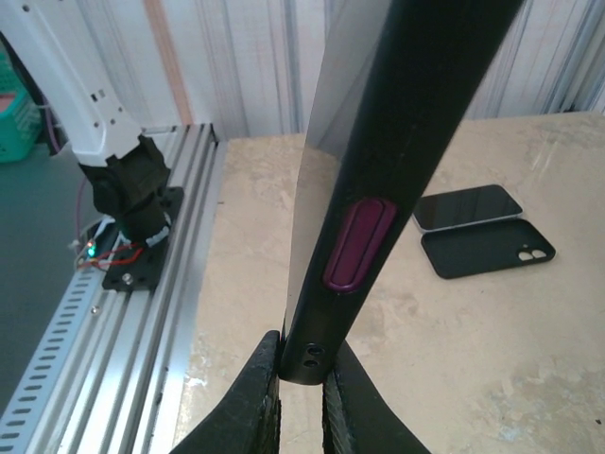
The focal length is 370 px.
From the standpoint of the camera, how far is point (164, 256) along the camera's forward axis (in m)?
0.503

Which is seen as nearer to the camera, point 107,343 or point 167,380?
point 167,380

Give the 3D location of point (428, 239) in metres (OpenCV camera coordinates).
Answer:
(0.168, 0.020, 0.487)

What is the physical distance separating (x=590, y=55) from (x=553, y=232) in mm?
415

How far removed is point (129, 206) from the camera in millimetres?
445

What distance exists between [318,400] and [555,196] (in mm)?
452

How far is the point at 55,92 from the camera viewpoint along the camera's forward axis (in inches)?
14.26

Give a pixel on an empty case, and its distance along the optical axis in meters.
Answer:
(487, 248), 0.470 meters

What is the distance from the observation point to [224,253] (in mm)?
502

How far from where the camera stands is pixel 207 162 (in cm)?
67.7

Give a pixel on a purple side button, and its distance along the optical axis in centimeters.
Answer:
(359,244), 6.0 centimeters

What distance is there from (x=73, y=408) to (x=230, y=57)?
588mm

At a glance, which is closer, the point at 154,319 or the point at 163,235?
the point at 154,319

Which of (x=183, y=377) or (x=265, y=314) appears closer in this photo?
(x=183, y=377)

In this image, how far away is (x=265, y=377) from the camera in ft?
0.247

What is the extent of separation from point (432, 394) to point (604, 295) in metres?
0.240

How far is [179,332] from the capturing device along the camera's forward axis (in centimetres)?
42.2

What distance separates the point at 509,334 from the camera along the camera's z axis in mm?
390

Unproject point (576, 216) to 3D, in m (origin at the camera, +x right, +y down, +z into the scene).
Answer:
(0.379, -0.012, 0.507)
